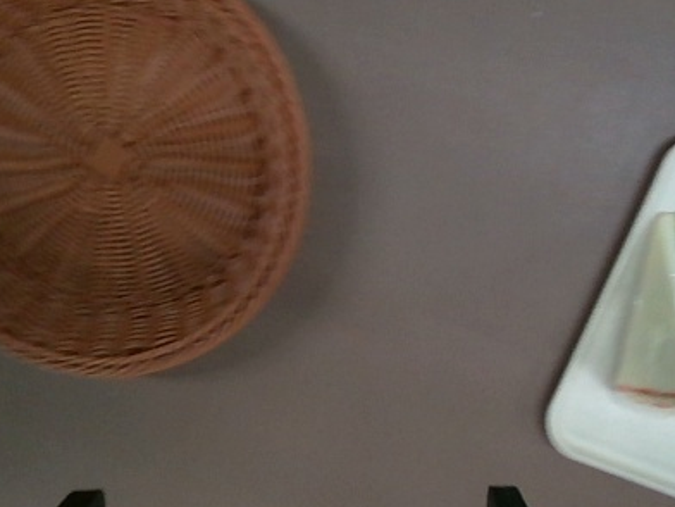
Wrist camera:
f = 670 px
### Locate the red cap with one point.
not in the image

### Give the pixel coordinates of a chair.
no chair in this image

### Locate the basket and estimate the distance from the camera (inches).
(95, 150), 19 inches

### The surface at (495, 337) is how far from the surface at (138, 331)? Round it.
10 inches

